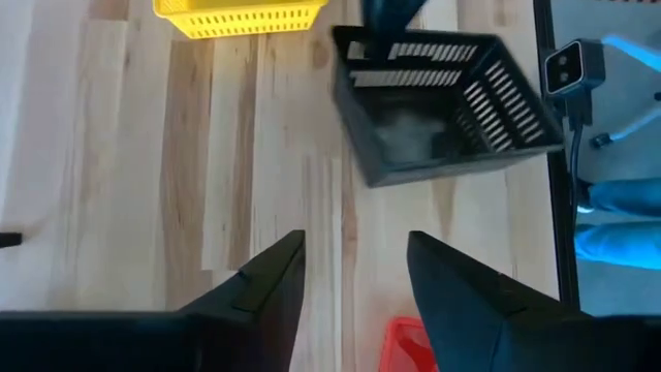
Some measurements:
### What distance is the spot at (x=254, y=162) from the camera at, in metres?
0.333 m.

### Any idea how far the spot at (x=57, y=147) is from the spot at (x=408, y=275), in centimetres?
36.1 cm.

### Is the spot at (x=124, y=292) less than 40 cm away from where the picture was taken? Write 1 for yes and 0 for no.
1

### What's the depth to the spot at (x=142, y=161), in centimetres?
32.2 cm.

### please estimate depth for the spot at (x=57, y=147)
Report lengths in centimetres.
31.5 cm.

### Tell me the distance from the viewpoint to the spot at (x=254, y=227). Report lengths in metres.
0.324 m.

